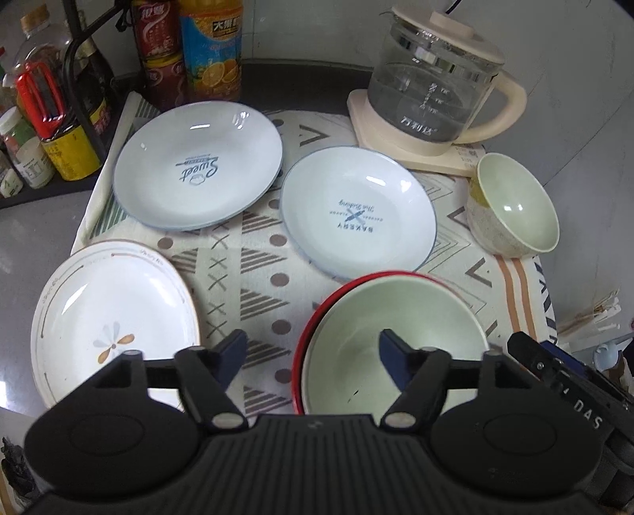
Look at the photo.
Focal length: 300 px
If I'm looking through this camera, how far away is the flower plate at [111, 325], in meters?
0.235 m

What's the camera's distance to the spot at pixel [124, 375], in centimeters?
7.9 cm

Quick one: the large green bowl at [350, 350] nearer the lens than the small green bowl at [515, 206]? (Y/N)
Y

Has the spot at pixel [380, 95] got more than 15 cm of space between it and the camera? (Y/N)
Y

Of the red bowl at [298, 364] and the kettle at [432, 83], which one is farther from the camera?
The kettle

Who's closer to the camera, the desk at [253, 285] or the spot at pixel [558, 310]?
The desk at [253, 285]

